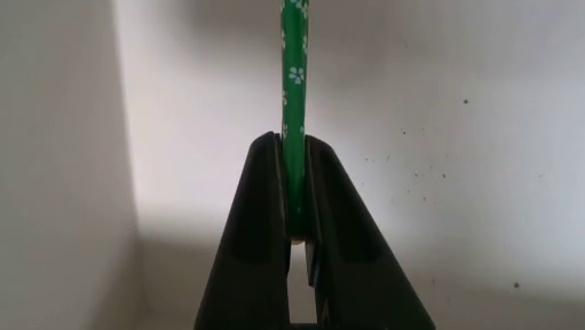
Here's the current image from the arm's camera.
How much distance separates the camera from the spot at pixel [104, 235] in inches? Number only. 7.4
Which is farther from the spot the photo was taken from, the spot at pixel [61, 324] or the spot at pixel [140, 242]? spot at pixel [140, 242]
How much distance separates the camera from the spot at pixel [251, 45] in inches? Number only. 6.6
